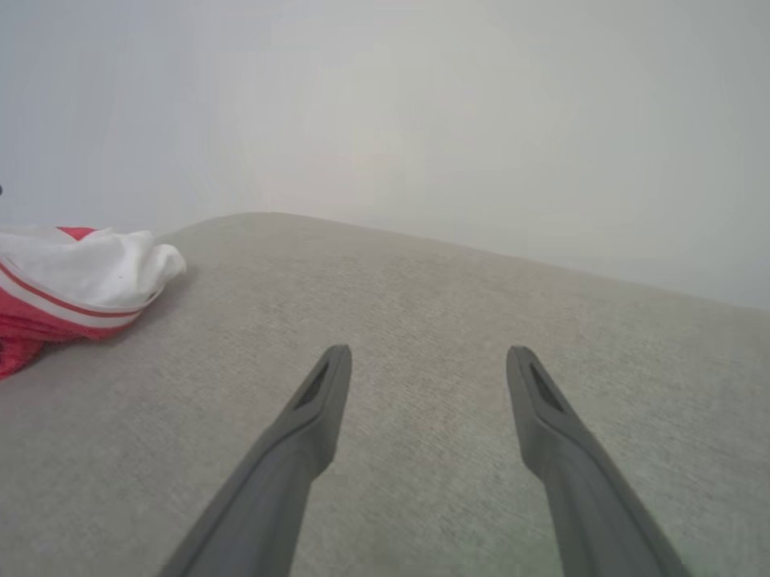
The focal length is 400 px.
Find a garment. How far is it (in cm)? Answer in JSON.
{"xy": [32, 296], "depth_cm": 23.3}
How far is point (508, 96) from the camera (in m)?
0.420
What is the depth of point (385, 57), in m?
0.448
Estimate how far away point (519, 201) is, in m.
0.460
